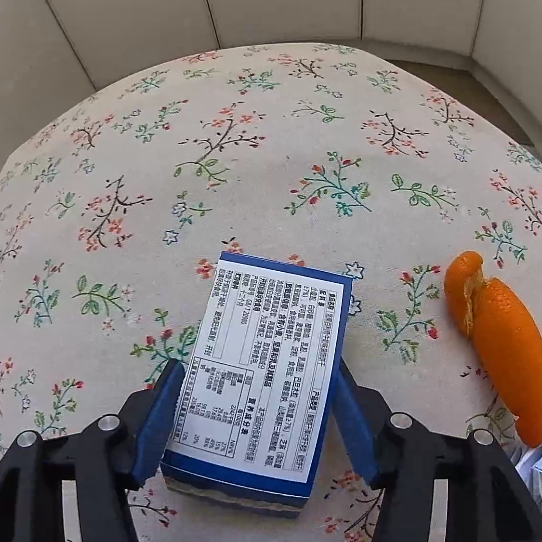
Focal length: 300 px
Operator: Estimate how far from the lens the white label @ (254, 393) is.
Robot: I'd estimate 0.102 metres.
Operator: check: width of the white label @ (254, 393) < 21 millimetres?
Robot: no
